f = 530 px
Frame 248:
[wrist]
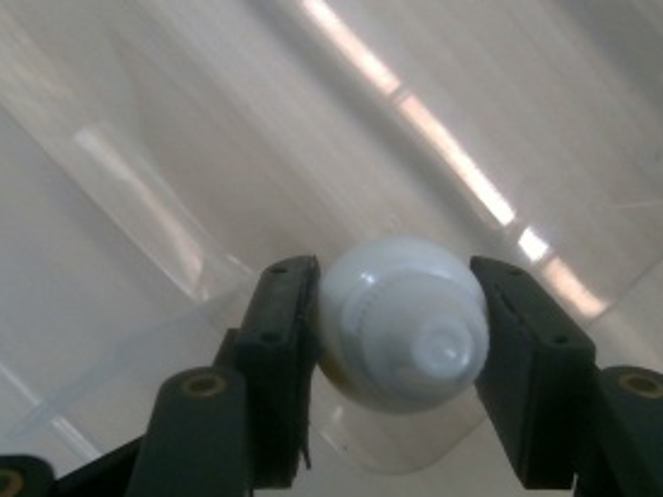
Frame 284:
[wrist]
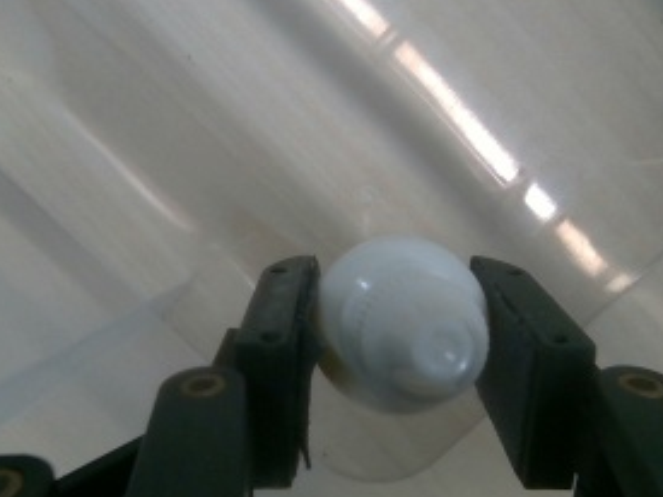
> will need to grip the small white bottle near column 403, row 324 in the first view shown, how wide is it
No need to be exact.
1 inch.
